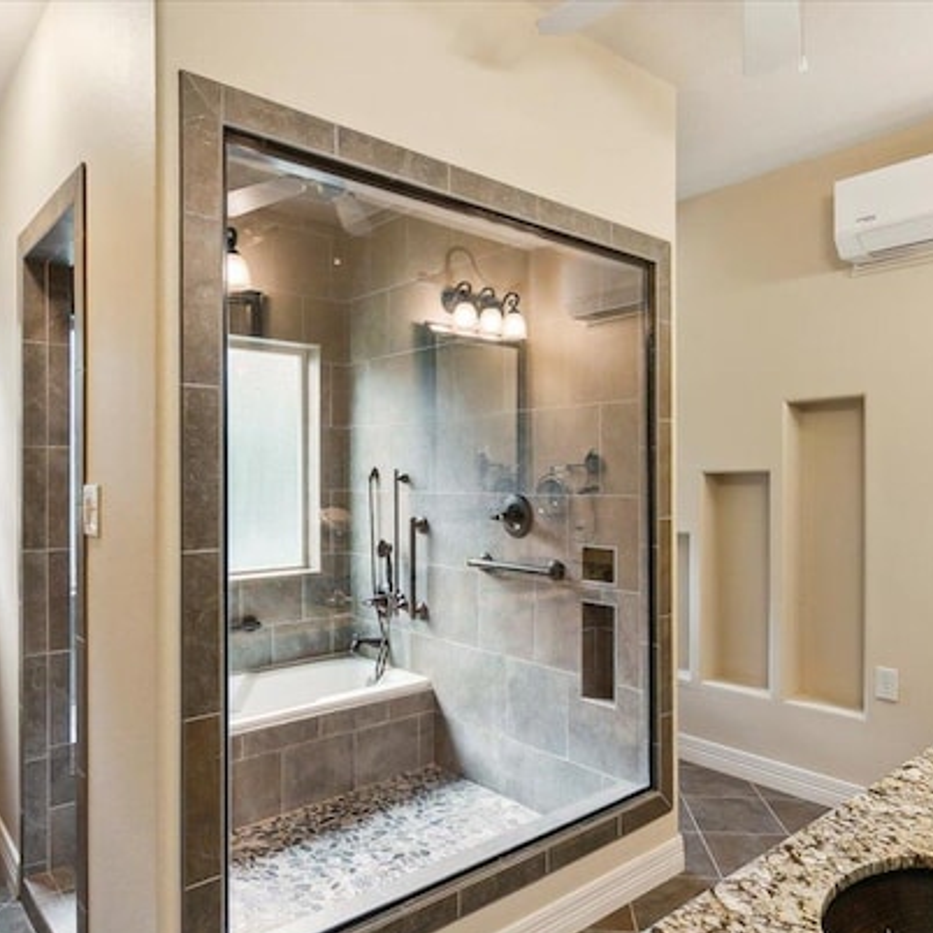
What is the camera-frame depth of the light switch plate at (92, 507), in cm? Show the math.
Edges: (92, 482), (90, 537)
Physical span across the view ≈ 13.4 cm
Span in pixels = √((92 - 90)² + (537 - 482)²) = 55 px
Focal length ≈ 740 px
Depth = focal length × physical span / span in pixels = 740 × 13.4 / 55 = 180.3 cm
